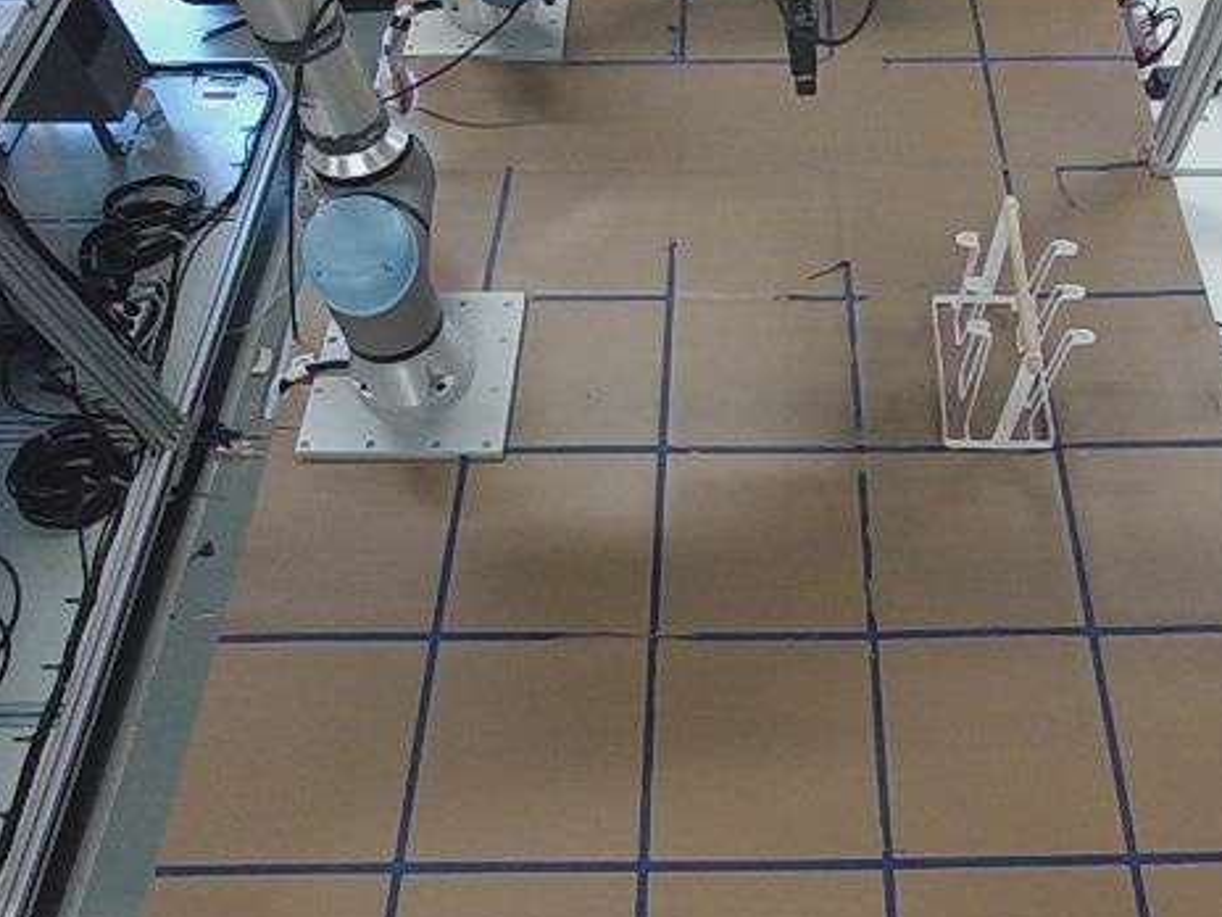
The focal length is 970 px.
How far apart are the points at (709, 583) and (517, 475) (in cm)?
27.4
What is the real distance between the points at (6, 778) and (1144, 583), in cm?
182.3
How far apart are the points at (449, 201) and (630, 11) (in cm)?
49.4
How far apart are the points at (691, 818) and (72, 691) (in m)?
1.365
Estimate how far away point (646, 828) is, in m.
0.963
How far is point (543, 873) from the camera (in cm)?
94.1
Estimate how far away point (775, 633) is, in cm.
106.3
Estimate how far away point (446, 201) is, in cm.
138.8
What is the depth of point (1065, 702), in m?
1.023
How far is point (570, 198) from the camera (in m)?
1.389
